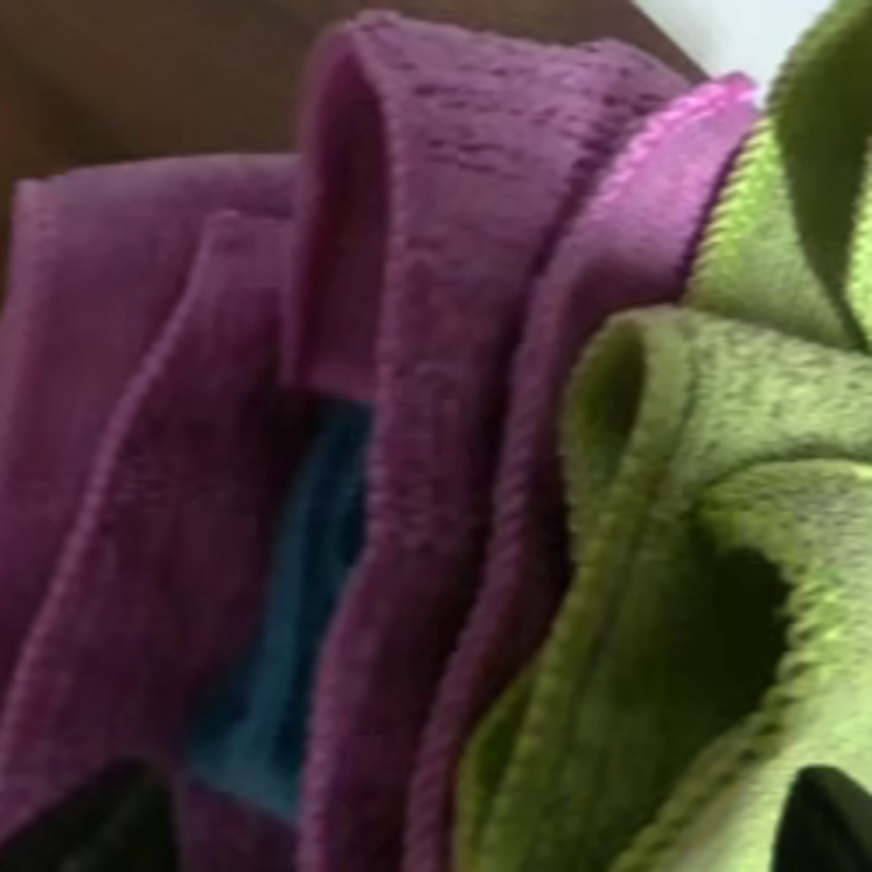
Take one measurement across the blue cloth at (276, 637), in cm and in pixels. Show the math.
Actual span ~ 5.6 cm
Edges: (238, 799), (334, 401)
Span in the image = sqrt((334 - 238)**2 + (799 - 401)**2) = 409 px
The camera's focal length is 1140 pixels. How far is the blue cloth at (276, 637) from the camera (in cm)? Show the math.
Distance = focal length * actual span / span in the image = 1140 * 5.6 / 409 = 15.6 cm
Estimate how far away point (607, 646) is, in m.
0.113
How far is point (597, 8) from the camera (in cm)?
29.6
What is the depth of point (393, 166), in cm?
13.4
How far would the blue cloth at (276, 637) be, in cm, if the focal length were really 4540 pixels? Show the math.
Distance = focal length * actual span / span in the image = 4540 * 5.6 / 409 = 62.2 cm
